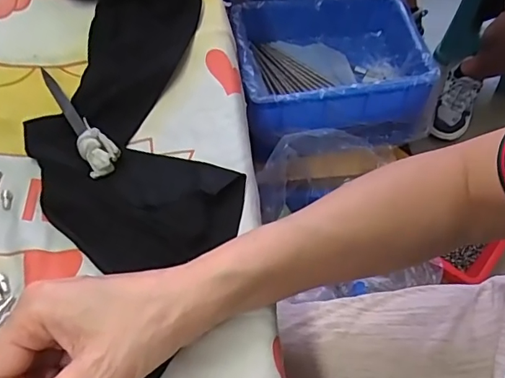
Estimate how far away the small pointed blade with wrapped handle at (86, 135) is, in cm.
33.8
